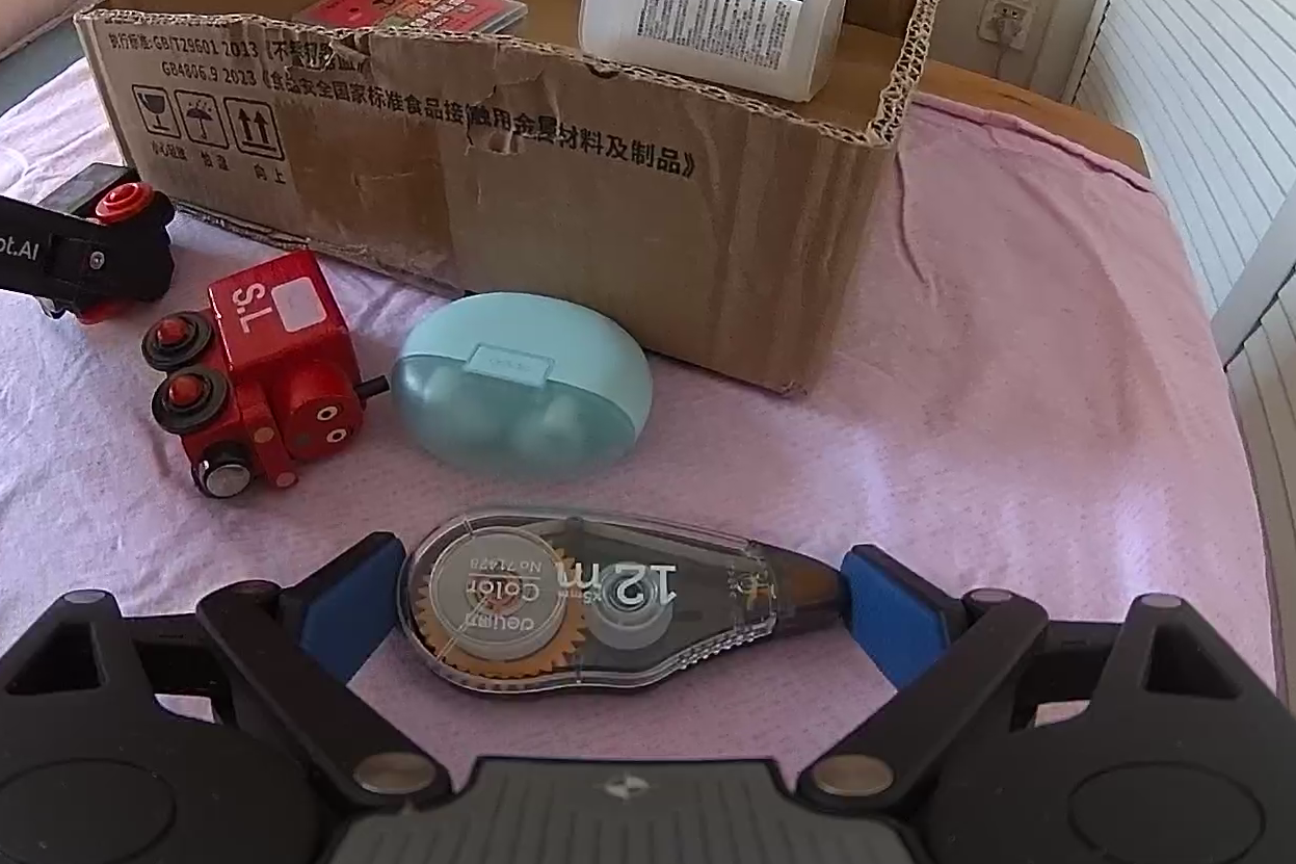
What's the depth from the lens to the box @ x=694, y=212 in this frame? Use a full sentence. From the lens, the box @ x=694, y=212 is about 159 millimetres away.
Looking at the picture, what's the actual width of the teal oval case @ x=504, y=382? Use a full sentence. The physical width of the teal oval case @ x=504, y=382 comes out to 58 millimetres.
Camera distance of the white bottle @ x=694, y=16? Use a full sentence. Judging by eye, the white bottle @ x=694, y=16 is 235 millimetres from the camera.
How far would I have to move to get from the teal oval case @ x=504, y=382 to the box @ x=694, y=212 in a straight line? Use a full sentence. Taking depth into account, the teal oval case @ x=504, y=382 and the box @ x=694, y=212 are 53 millimetres apart.
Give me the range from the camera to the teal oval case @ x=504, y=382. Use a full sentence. In this image, the depth of the teal oval case @ x=504, y=382 is roughly 163 millimetres.
